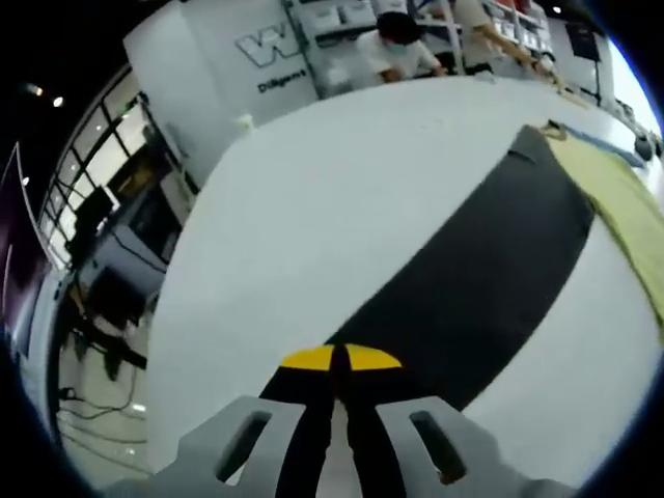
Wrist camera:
I'm trying to tell which is farther from the camera, point 245,188 or the dark sleeve @ 487,270. Tell me briefly.
Point 245,188 is farther.

How far back from the lens is point 454,304, in cm? Tell me briefly.
Looks like 11.9 cm.

how far away is point 278,355 from the camera in this shot
Measure in cm. Tell me briefly.
13.4 cm from the camera.

